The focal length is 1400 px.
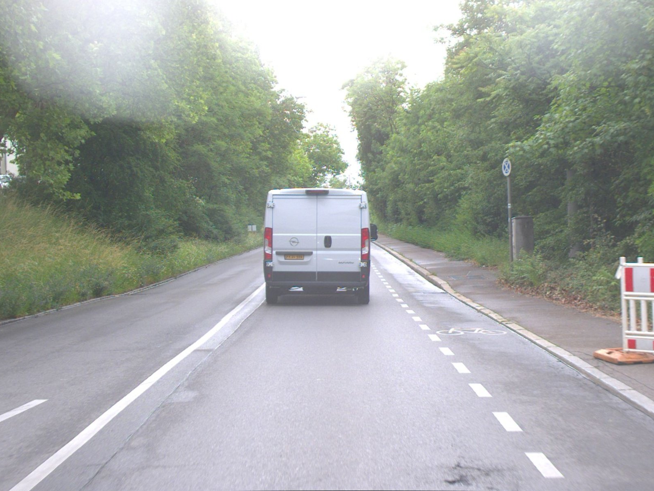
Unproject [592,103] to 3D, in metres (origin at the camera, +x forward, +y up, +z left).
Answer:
(24.75, 2.50, -4.70)

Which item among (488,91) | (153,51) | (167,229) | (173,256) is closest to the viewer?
(153,51)

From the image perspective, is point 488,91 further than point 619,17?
Yes

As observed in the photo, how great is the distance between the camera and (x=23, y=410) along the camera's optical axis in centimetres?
1157

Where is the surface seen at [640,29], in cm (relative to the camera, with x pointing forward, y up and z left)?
(2602, 400, -584)

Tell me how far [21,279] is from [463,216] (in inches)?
1521

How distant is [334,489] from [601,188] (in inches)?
872

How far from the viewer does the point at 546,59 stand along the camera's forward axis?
2948 centimetres

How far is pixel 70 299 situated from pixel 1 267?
1871 millimetres

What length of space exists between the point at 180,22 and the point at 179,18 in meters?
0.35

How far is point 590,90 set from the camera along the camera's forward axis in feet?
84.2

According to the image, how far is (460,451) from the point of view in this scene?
30.4 feet

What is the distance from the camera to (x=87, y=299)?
1123 inches

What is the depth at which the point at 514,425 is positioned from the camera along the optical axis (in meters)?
10.5

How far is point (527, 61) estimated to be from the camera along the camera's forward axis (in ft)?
103

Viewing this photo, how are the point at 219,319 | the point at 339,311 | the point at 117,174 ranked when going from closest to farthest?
the point at 219,319
the point at 339,311
the point at 117,174

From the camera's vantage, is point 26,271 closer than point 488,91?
Yes

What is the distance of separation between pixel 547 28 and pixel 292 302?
8.29 m

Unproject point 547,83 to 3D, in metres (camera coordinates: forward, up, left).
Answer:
(30.43, 3.50, -4.80)

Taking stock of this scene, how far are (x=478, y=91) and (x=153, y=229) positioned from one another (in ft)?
44.3

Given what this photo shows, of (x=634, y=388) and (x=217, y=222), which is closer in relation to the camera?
(x=634, y=388)

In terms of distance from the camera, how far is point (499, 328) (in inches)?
782

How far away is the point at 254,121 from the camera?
6993cm
